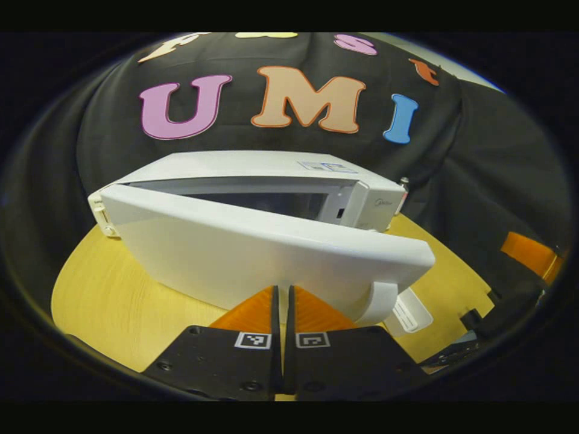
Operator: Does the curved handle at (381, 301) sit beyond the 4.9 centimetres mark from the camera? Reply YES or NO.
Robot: YES
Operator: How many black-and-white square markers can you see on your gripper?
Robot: There are two square markers on my gripper.
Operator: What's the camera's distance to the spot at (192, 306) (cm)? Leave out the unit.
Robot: 25.8
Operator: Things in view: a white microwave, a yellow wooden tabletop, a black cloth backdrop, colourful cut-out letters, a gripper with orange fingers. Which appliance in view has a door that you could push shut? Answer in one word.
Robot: Microwave
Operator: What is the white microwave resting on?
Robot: A yellow wooden table
